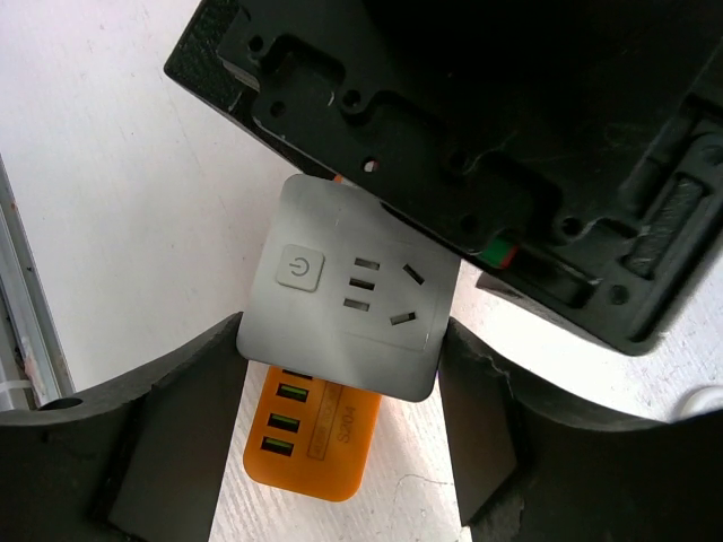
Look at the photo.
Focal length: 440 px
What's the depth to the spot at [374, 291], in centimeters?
Approx. 13.0 cm.

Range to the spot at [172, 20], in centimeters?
Approx. 24.6 cm.

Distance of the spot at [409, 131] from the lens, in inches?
Approx. 3.0 in.

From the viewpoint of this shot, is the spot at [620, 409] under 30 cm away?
Yes.

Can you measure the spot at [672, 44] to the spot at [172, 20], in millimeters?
Approx. 262 mm.

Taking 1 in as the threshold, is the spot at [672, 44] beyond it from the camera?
Yes.

